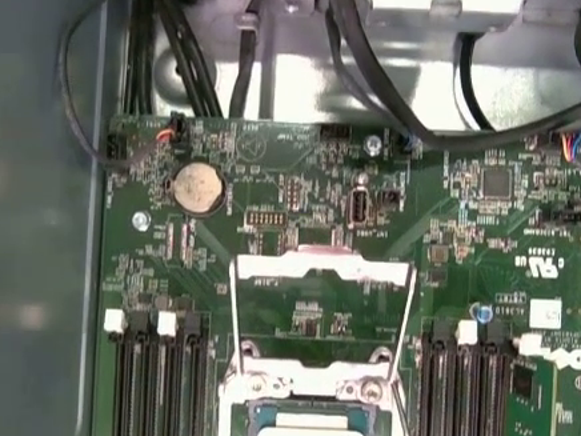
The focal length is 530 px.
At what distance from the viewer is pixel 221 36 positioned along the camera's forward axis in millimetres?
245

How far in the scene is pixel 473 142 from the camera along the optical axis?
21.0 centimetres

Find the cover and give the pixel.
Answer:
(323,270)

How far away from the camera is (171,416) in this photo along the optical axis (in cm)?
21.0

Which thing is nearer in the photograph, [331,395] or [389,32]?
[331,395]

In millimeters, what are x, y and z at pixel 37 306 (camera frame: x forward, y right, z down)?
(174, -84, 29)

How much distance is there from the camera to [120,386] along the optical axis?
0.210 meters

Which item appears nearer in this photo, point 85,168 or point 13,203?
point 13,203

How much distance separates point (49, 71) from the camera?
179 mm

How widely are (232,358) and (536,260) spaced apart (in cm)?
13.1

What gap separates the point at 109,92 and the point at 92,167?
3.5cm

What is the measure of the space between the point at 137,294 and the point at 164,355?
2.8 centimetres

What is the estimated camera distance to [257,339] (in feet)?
0.705

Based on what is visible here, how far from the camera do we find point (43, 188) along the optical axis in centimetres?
17.7

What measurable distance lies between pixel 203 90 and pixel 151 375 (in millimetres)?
123

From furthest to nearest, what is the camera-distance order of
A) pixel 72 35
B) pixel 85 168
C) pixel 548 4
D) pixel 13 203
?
1. pixel 548 4
2. pixel 85 168
3. pixel 72 35
4. pixel 13 203

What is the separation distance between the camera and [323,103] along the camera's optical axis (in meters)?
0.237

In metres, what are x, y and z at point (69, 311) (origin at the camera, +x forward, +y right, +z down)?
(0.198, -0.083, 0.035)
